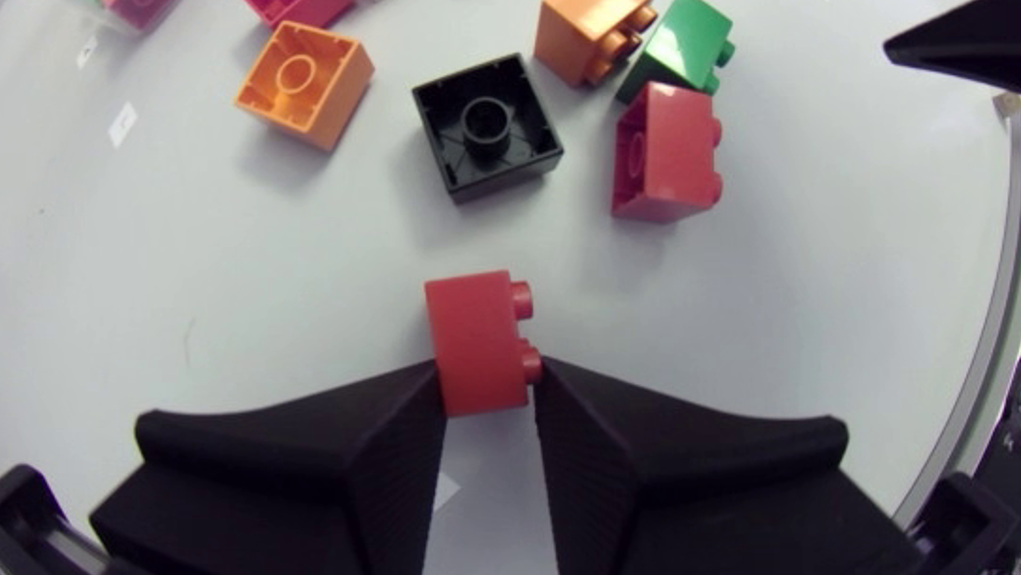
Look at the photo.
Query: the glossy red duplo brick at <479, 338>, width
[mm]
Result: 19 millimetres.
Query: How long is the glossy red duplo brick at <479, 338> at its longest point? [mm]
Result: 31 millimetres.
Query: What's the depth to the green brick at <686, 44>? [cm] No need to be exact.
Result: 10 centimetres.
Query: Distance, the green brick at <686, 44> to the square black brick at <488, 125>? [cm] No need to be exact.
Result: 6 centimetres.
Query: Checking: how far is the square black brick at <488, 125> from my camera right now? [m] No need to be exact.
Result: 0.12 metres.
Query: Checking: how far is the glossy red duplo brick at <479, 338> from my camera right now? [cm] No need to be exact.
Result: 9 centimetres.
